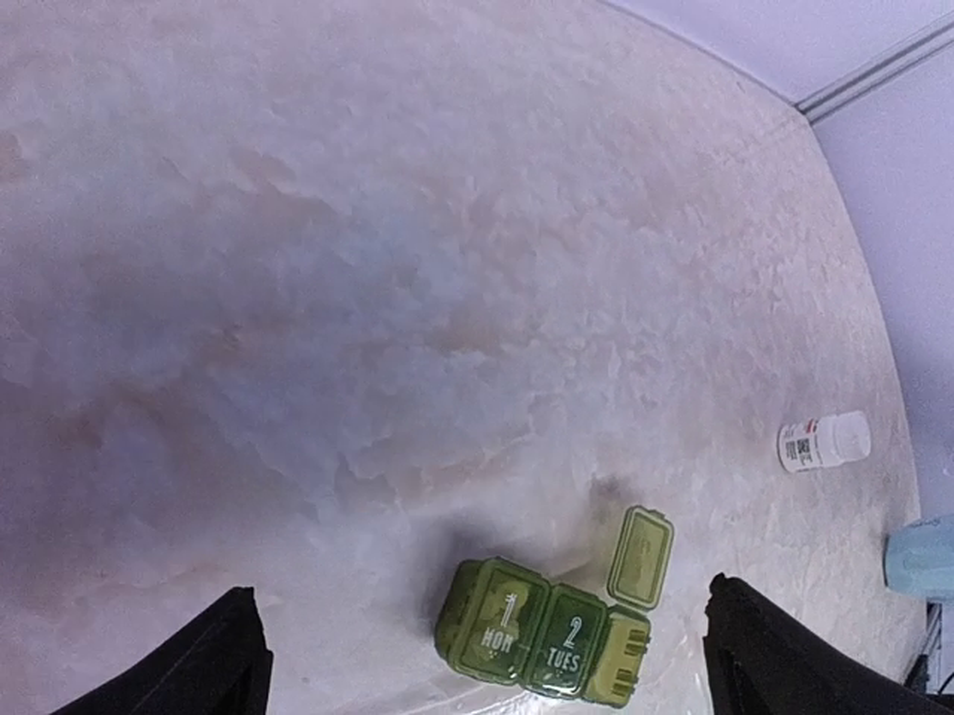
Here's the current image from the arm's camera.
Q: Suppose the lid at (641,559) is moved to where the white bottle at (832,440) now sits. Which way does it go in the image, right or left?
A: right
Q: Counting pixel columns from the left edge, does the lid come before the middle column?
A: no
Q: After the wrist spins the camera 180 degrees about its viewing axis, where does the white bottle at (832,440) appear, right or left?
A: left
